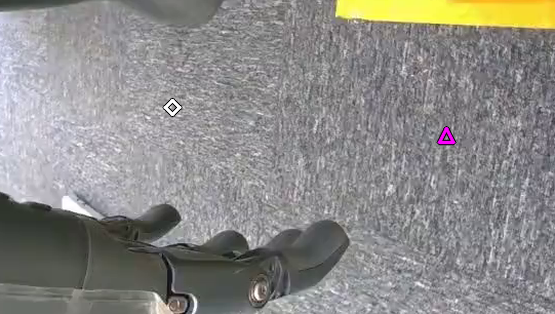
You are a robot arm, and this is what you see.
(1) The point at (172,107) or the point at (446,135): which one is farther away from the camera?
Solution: point at (172,107)
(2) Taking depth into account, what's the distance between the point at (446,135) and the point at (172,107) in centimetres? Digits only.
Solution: 43.5
